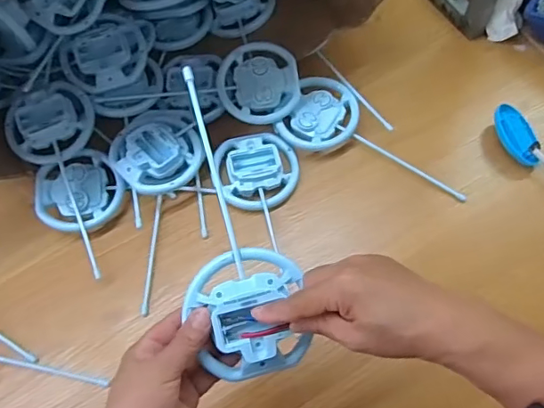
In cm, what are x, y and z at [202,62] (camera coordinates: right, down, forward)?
(-9.1, -18.5, 67.8)

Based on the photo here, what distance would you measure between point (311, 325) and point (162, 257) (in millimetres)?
286

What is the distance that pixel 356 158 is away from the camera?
0.640m

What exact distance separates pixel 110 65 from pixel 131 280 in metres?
0.266

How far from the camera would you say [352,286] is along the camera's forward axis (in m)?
0.346

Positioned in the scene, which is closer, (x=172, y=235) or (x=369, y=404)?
(x=369, y=404)

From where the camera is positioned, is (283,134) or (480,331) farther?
(283,134)

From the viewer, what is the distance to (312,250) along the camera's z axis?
0.611 meters

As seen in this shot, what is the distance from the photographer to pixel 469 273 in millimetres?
583

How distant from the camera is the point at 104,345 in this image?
1.889 ft

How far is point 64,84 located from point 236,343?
1.426ft

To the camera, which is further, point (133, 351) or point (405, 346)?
point (133, 351)

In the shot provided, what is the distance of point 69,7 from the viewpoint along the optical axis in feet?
2.010

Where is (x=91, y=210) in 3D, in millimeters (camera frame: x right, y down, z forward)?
(-214, 8, 618)

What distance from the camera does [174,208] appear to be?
63.8 centimetres

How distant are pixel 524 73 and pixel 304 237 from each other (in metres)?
0.380

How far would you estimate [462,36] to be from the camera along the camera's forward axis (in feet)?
2.323

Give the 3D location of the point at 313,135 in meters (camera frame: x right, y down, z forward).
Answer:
(0.052, -0.084, 0.631)

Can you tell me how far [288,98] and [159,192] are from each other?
19.6 centimetres

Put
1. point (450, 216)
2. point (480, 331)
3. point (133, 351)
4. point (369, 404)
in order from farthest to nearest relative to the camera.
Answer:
point (450, 216) > point (369, 404) > point (133, 351) > point (480, 331)

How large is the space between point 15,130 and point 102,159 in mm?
104

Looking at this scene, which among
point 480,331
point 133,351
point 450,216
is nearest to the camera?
point 480,331

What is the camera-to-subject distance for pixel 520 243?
0.573m
